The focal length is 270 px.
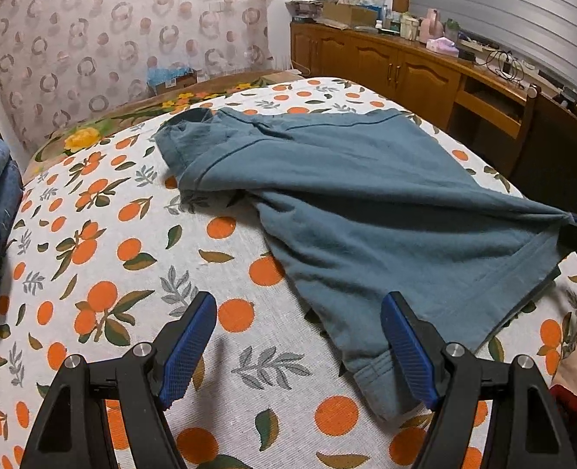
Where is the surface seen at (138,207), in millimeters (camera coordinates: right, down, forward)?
(-123, -21, 194)

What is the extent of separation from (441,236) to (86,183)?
328 millimetres

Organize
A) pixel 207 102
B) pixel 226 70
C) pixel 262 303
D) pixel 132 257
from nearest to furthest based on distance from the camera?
pixel 262 303
pixel 132 257
pixel 207 102
pixel 226 70

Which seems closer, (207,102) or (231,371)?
(231,371)

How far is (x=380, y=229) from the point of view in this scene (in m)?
0.158

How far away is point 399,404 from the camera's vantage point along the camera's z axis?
0.091 m

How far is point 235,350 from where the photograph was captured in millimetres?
125

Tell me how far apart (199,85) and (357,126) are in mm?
1205

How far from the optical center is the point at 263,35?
5.280 ft

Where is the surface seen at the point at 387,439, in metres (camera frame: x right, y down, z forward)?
(0.045, 0.097, 0.092)

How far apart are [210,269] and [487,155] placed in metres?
1.501

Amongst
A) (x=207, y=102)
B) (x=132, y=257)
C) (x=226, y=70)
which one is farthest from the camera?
(x=226, y=70)

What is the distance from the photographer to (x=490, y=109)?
790mm

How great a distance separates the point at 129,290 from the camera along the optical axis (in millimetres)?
147

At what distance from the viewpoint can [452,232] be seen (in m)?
0.155

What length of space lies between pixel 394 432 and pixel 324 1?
211.8 centimetres

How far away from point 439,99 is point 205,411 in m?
1.380

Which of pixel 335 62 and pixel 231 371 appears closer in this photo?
pixel 231 371

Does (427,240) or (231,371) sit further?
(427,240)

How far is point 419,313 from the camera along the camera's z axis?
0.407ft

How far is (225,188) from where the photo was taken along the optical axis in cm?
18.2

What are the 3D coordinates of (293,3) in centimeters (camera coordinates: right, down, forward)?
(1.4, -178.2, 150.0)

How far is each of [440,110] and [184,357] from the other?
54.20 inches
